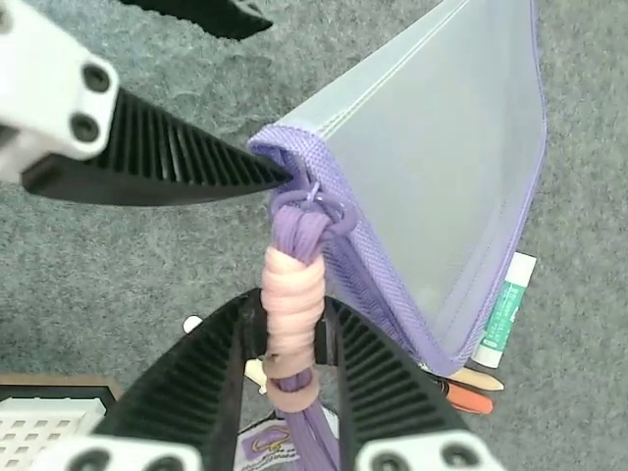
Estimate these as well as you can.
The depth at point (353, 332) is eleven centimetres.
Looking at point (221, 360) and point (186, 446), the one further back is point (221, 360).
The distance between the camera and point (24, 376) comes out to twenty-five centimetres.
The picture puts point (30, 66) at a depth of nine centimetres.
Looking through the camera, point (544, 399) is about thirty-two centimetres away.
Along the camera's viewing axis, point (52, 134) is nine centimetres out.
